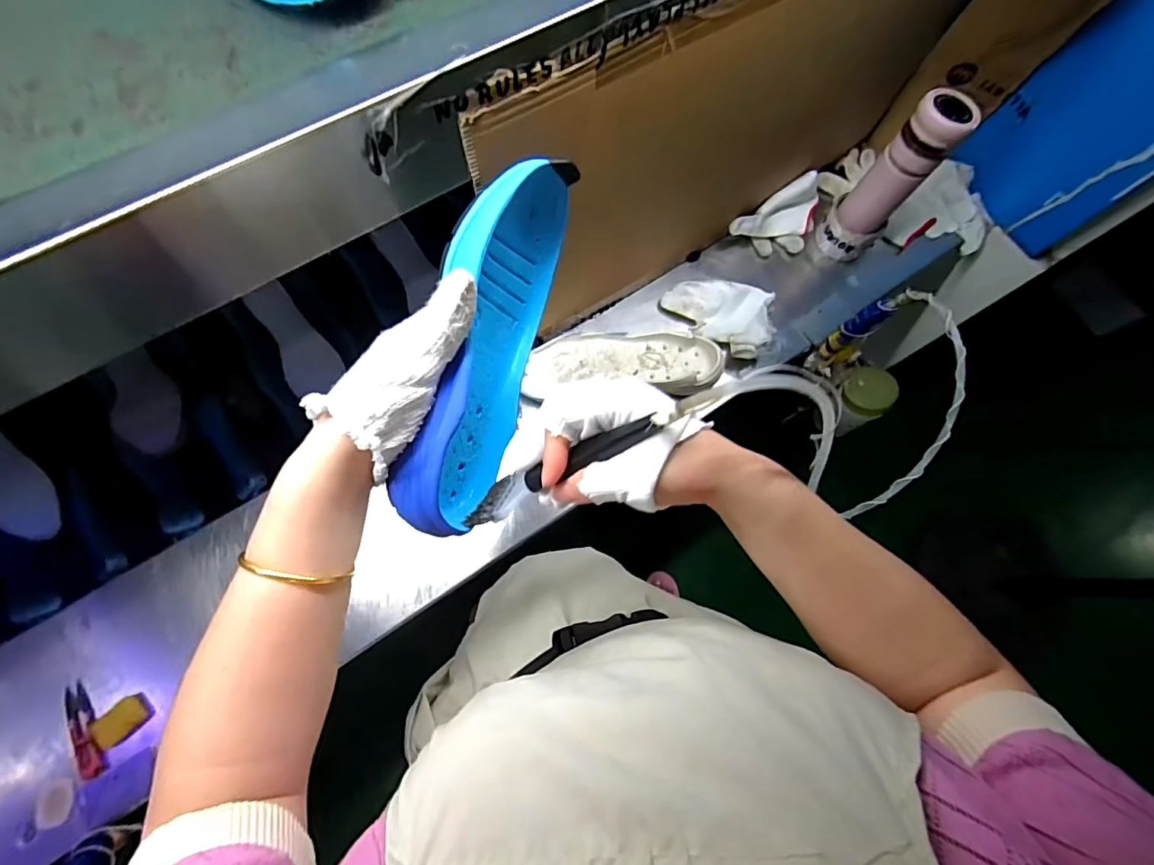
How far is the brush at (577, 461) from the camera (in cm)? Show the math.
Opposite edges: (466, 520), (651, 418)
Physical size across the line of sight ≈ 12.8 cm
Size in pixels = √((651 − 466)² + (520 − 418)²) = 211 px
Focal length ≈ 510 px
Depth = focal length × physical size ÷ size in pixels = 510 × 12.8 ÷ 211 = 30.9 cm
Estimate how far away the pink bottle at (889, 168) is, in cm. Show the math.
Opposite edges: (966, 95), (822, 256)
Physical size across the line of sight ≈ 30.2 cm
Size in pixels = √((966 − 822)² + (256 − 95)²) = 216 px
Depth = focal length × physical size ÷ size in pixels = 510 × 30.2 ÷ 216 = 71.3 cm
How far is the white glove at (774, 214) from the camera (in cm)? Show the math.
Opposite edges: (729, 234), (818, 175)
Physical size across the line of sight ≈ 16.6 cm
Size in pixels = √((818 − 729)² + (234 − 175)²) = 107 px
Depth = focal length × physical size ÷ size in pixels = 510 × 16.6 ÷ 107 = 79.1 cm
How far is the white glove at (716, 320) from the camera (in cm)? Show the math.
Opposite edges: (662, 295), (773, 332)
Physical size across the line of sight ≈ 17.3 cm
Size in pixels = √((773 − 662)² + (332 − 295)²) = 117 px
Depth = focal length × physical size ÷ size in pixels = 510 × 17.3 ÷ 117 = 75.4 cm
